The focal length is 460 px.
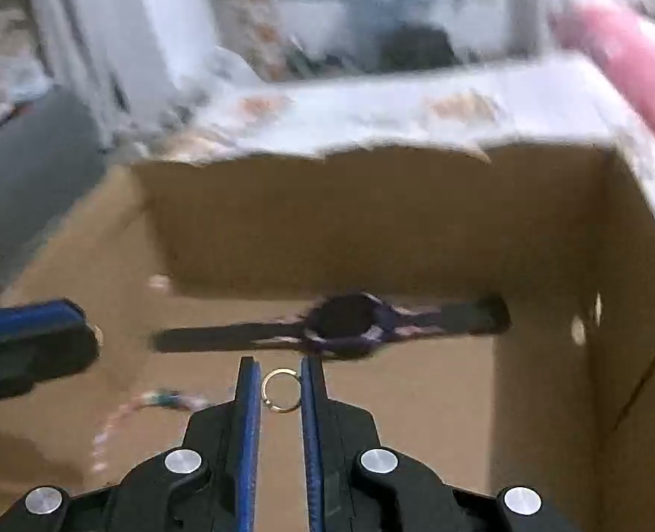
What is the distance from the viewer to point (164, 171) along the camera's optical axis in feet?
0.828

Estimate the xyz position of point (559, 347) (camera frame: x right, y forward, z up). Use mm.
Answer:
(128, 228, -45)

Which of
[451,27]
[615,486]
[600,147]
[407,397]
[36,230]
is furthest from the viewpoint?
[451,27]

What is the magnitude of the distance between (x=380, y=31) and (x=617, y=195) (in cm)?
176.5

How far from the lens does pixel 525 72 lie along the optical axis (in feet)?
1.685

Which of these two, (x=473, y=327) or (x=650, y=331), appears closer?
(x=650, y=331)

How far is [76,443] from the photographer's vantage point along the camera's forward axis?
21.5cm

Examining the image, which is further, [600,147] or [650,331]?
[600,147]

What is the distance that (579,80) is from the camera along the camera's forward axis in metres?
0.458

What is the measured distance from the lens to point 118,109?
168.5cm

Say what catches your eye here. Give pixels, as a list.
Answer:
- beaded bracelet [165,399]

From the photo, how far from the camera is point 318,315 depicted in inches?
10.28

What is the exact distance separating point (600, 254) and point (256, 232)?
7.74 inches

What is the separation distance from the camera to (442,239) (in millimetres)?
243

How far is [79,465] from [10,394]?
0.498ft

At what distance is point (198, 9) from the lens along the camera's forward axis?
1710mm

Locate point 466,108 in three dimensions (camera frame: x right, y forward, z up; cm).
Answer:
(15.5, 46.9, 17.1)

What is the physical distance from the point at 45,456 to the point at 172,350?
0.352 feet
